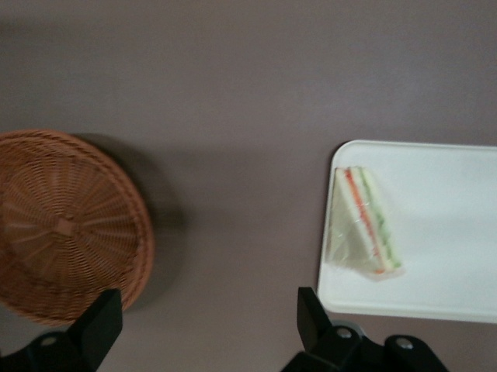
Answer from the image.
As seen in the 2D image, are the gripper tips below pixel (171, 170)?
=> Yep.
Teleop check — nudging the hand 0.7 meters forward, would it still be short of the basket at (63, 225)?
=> Nope.
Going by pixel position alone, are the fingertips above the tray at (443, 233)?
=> Nope.
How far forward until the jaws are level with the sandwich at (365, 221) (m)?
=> 0.266
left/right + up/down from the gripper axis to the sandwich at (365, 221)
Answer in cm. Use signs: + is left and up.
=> -17.9, -3.7
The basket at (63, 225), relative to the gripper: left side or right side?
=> left
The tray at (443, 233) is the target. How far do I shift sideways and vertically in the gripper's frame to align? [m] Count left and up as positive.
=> -0.293, -0.056
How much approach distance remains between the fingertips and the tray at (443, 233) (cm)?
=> 26.3
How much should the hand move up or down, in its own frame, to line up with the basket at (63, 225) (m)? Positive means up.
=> -0.049
